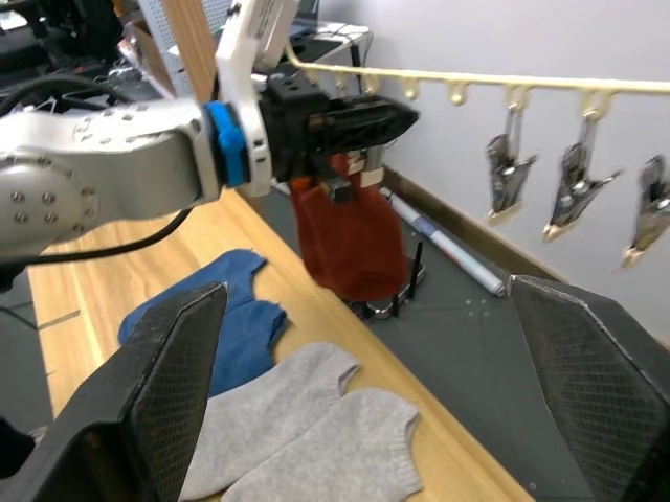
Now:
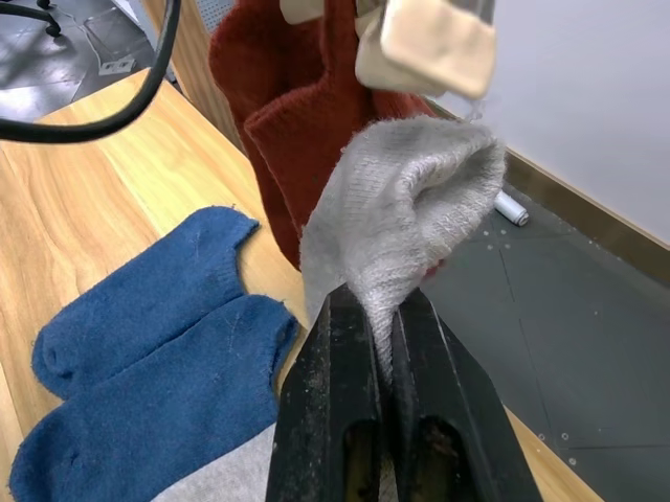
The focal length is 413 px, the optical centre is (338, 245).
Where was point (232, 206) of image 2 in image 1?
[251, 249]
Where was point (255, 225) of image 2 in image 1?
[265, 261]
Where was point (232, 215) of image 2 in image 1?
[250, 255]
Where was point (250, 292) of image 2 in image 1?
[258, 298]
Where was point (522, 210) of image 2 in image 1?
[499, 282]
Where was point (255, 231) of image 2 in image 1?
[265, 265]
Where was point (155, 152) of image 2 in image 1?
[202, 213]
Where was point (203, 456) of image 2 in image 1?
[222, 386]
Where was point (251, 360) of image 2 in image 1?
[256, 335]
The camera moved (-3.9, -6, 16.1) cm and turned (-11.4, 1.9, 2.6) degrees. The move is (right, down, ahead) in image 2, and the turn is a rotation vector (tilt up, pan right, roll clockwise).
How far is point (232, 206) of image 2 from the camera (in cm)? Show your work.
Same point in image 1: (251, 249)
Lens distortion: small
Without the rotation = (251, 249) rotated by (11.4, -1.9, -2.6) degrees = (233, 170)
Shift in y = 170 - 206 = -36 px
Pixels from centre = 170 - 245 = -75 px
Depth = (focal length * move down - pixels from centre * move ahead) / shift = (413 * (-6) - (-75) * 16.1) / (-36) = (-2478 - (-1207.5)) / (-36) = -1270.5 / (-36) = 35.3 cm
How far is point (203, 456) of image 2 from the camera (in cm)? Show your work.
Same point in image 1: (222, 386)
Lens distortion: small
Without the rotation = (222, 386) rotated by (11.4, -1.9, -2.6) degrees = (217, 305)
Shift in y = 305 - 456 = -151 px
Pixels from centre = 305 - 245 = 60 px
Depth = (focal length * move down - pixels from centre * move ahead) / shift = (413 * (-6) - 60 * 16.1) / (-151) = (-2478 - 966) / (-151) = -3444 / (-151) = 22.8 cm
